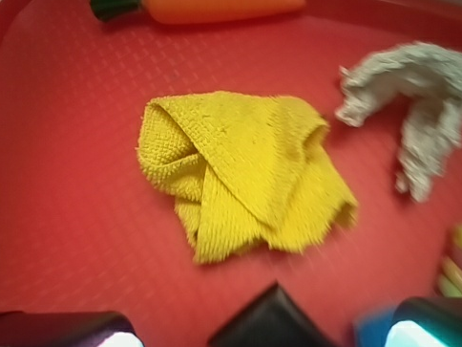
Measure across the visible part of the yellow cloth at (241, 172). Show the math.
Real size ≈ 8.3 cm
Opposite edges: (152, 183), (330, 163)
Size in the image = √((330 − 152)² + (183 − 163)²) = 179 px
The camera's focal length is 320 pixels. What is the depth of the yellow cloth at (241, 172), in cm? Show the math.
Distance = focal length × real size ÷ size in the image = 320 × 8.3 ÷ 179 = 14.8 cm
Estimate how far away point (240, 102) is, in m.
0.163
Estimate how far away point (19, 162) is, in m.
0.184
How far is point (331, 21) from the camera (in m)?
0.198
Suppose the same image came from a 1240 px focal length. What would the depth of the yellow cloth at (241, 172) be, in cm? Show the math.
Distance = focal length × real size ÷ size in the image = 1240 × 8.3 ÷ 179 = 57.5 cm
